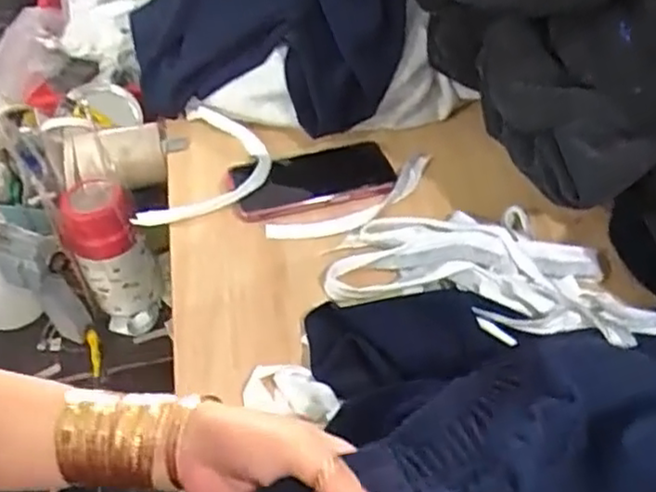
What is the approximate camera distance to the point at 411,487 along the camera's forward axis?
323mm

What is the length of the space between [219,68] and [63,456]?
18.01 inches

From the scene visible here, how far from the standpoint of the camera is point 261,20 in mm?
777

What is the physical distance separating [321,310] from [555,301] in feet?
0.619

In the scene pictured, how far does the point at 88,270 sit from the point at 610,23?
753 mm

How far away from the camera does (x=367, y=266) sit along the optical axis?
612 mm

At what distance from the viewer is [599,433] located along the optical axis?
1.129 feet

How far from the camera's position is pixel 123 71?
1.208 meters

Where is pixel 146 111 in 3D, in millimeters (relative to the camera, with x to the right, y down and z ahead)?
(-313, -231, 1181)

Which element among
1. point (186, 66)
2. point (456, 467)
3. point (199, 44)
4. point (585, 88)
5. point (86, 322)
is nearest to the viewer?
point (456, 467)

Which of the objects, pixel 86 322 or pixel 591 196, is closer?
pixel 591 196

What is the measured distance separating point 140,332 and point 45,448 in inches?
26.23

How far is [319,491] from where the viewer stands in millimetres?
317

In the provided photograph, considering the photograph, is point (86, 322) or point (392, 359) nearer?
point (392, 359)

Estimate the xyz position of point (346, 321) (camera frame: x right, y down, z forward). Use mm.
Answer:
(14, 59, 533)

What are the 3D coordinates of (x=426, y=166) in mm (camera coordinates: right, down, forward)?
(103, -83, 716)

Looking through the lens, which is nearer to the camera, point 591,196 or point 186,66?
point 591,196

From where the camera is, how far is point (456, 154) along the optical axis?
728mm

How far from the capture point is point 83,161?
3.453 feet

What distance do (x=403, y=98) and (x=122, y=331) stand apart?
56.4 cm

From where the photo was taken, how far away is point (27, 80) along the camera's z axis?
128.7 cm

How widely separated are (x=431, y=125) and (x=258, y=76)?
0.195 meters

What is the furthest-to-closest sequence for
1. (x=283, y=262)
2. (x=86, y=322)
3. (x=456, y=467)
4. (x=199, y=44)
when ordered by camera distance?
(x=86, y=322) > (x=199, y=44) > (x=283, y=262) > (x=456, y=467)
